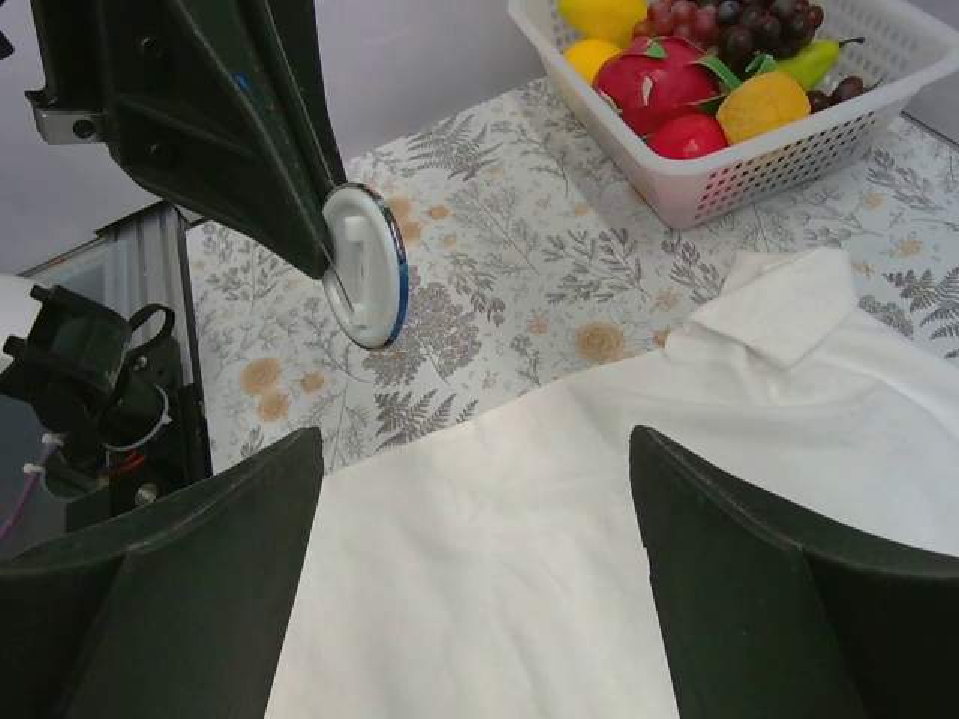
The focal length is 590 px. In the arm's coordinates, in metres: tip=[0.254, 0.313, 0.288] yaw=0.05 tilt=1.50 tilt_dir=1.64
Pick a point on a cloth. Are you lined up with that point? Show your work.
Cloth: at (474, 583)
Where the gripper would land if lowered straight down: (564, 646)
Gap right in the picture ≈ -0.057 m
Gap up in the picture ≈ 0.041 m
Picture right, in the arm's axes = (cos(yaw), sin(yaw)) = (cos(0.05), sin(0.05)) = (0.999, 0.050)
Picture up, in the arm's axes = (-sin(yaw), cos(yaw)) = (-0.050, 0.999)
Move = gap right × picture right + gap up × picture up = -0.057 × (0.999, 0.050) + 0.041 × (-0.050, 0.999) = (-0.059, 0.038) m
Goal = tip + move = (0.254, 0.313) + (-0.059, 0.038) = (0.195, 0.351) m
Length of the move = √((-0.059)² + 0.038²) = 0.070 m
Lined up (within 0.02 m)? 0.070 ≥ 0.02, so no
